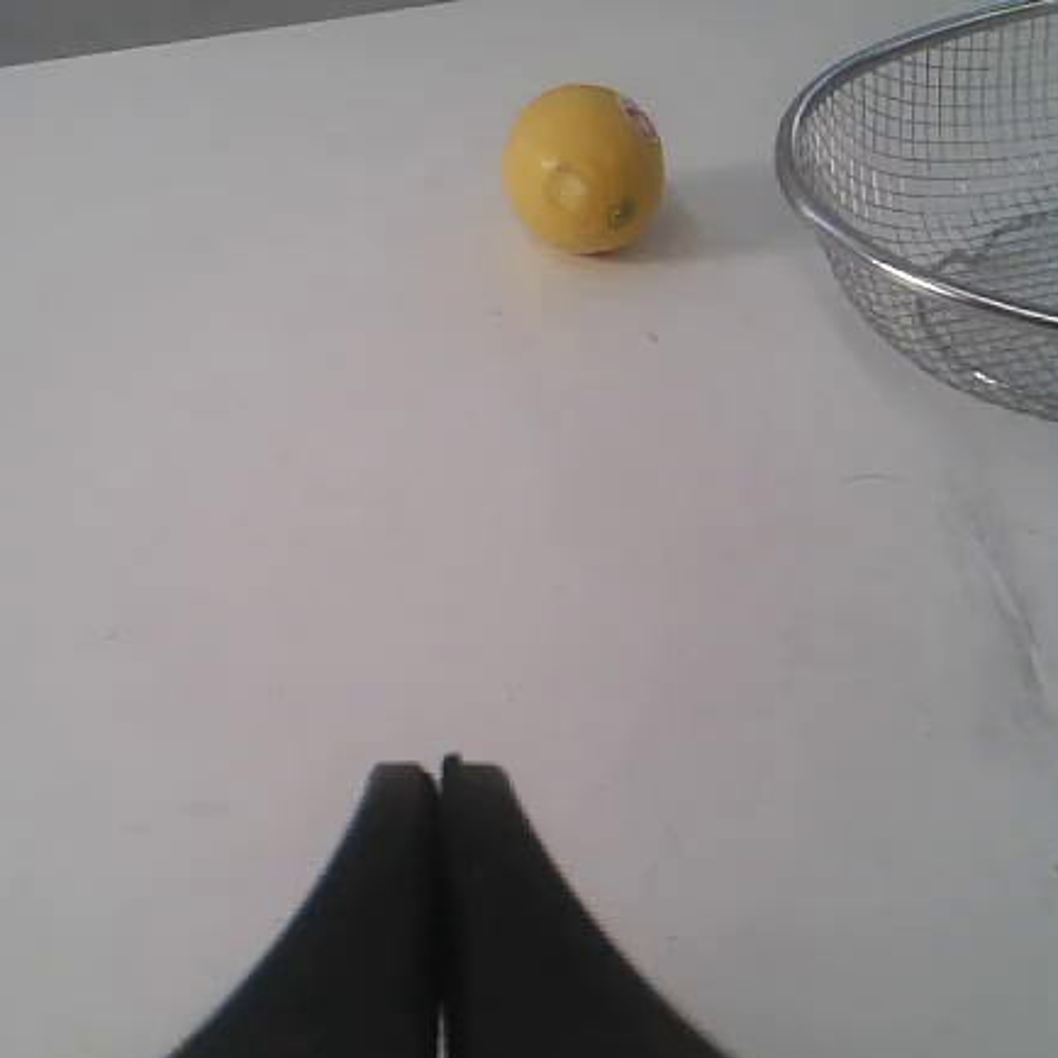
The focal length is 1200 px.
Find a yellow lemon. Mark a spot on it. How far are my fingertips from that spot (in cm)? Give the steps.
Where the fingertips would meet: pixel (436, 851), depth ≈ 12.0 cm
Yellow lemon: pixel (583, 152), depth ≈ 41.2 cm
Ahead = object depth - fingertip depth = 41.2 - 12.0 = 29.2 cm
Right of the fingertips ≈ 5.4 cm
Down from the fingertips ≈ -16.2 cm
Total distance = √(ahead² + right² + down²) = √(29.2² + 5.4² + (-16.2)²) = 33.8 cm
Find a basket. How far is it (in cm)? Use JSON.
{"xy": [995, 171], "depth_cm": 41.2}
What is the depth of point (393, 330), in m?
0.422
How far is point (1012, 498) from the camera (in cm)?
33.2
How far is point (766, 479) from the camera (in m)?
0.346
